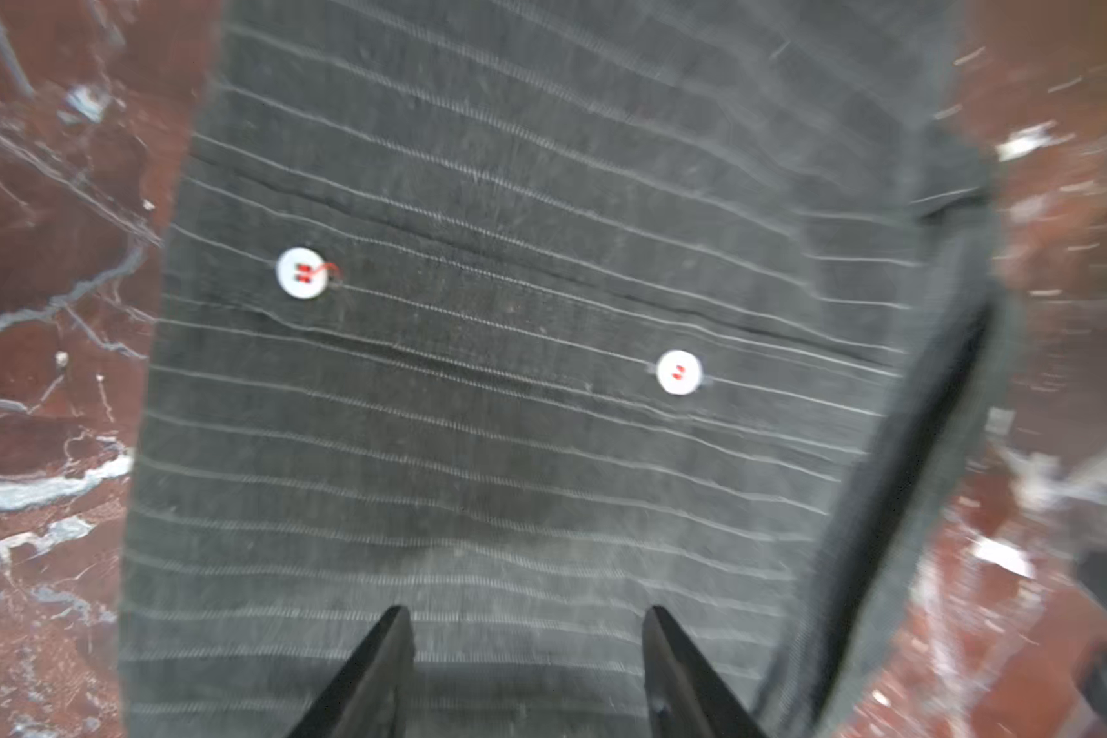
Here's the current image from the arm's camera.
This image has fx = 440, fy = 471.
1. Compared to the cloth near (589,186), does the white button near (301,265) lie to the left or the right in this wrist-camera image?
left
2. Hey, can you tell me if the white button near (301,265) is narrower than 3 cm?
yes
